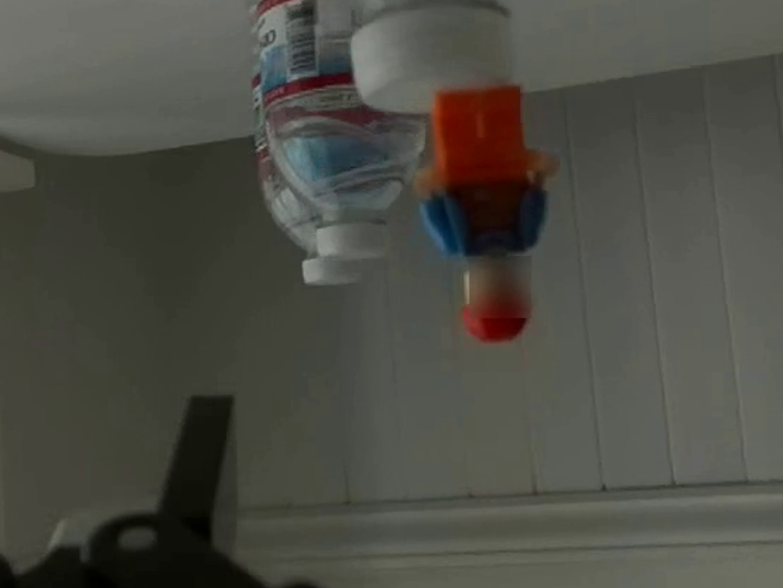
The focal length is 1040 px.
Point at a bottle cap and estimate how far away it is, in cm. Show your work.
Pixel: (433, 47)
Opposite edges: (353, 64), (511, 52)
Apparent size = √((511 − 353)² + (64 − 52)²) = 158 px
Real size ≈ 2.7 cm
Depth = focal length × real size ÷ apparent size = 1040 × 2.7 ÷ 158 = 17.8 cm
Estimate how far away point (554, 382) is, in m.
1.220
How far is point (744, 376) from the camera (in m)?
1.160
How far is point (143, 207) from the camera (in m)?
1.327
